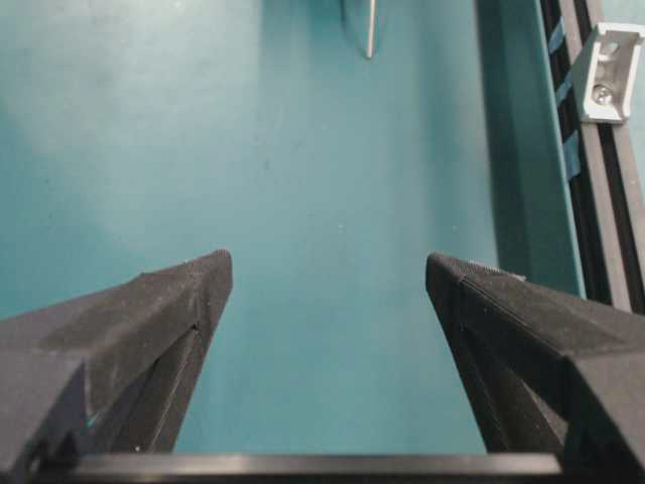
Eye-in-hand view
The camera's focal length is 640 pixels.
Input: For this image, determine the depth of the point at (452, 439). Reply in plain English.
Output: The point at (452, 439) lies at roughly 23.9 centimeters from the camera.
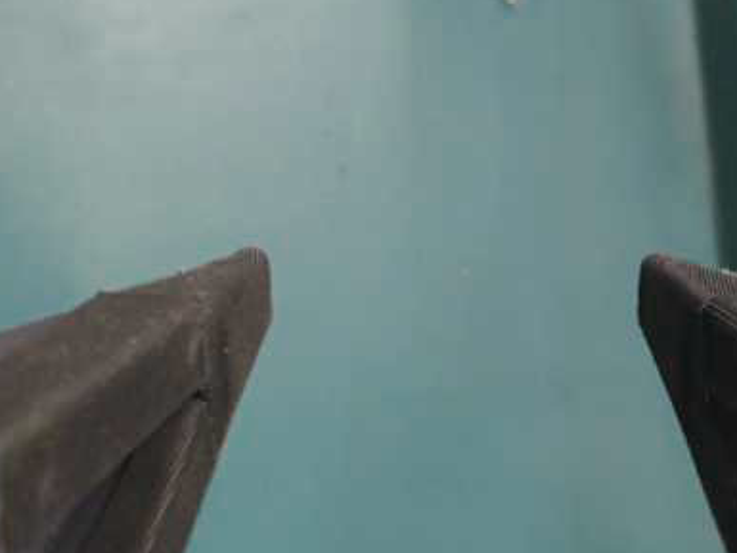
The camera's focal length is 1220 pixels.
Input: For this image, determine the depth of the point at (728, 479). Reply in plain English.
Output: The point at (728, 479) lies at roughly 13.6 centimeters from the camera.
